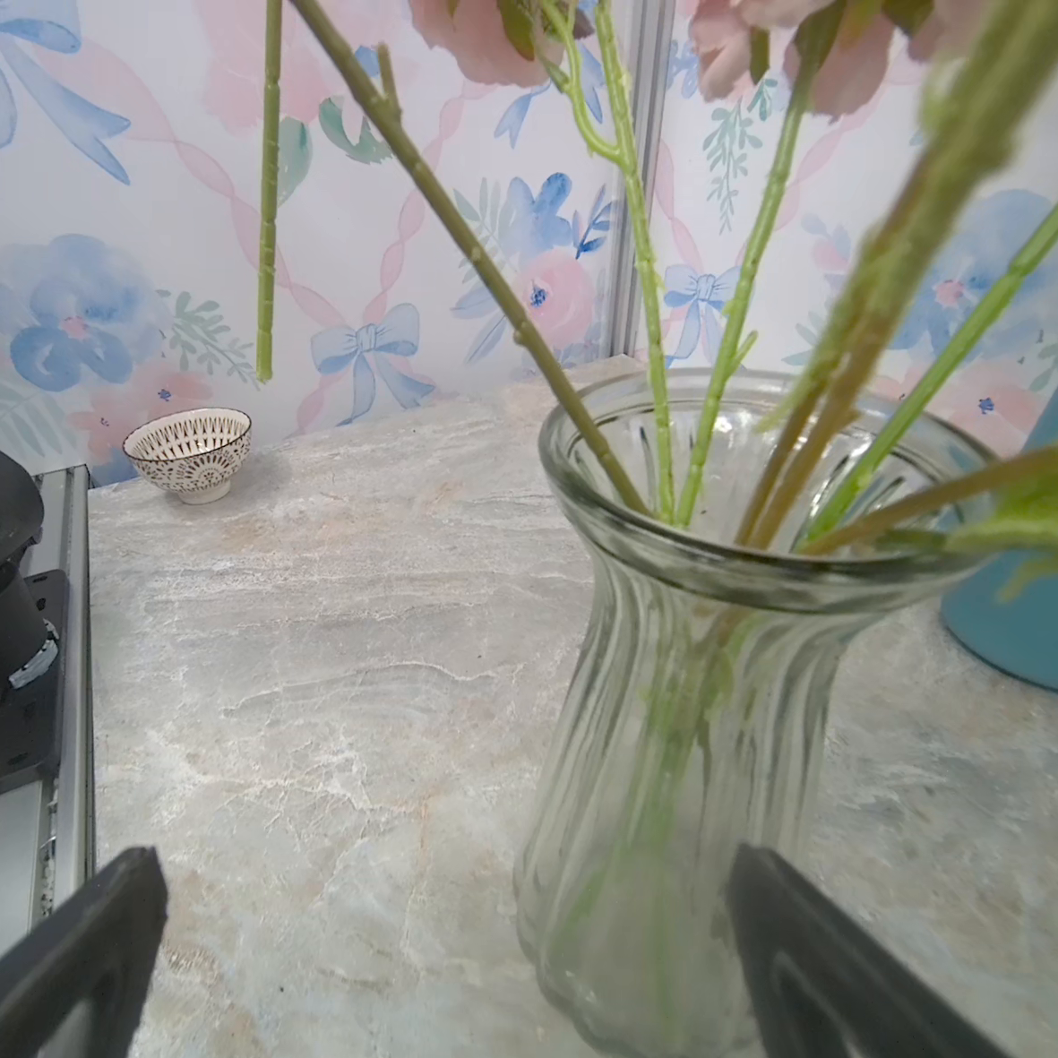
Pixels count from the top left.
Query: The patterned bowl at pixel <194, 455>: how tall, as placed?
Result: 6.2 cm
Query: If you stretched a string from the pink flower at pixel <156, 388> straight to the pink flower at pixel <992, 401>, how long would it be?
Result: 80.5 cm
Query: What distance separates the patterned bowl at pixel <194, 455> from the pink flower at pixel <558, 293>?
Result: 54.8 cm
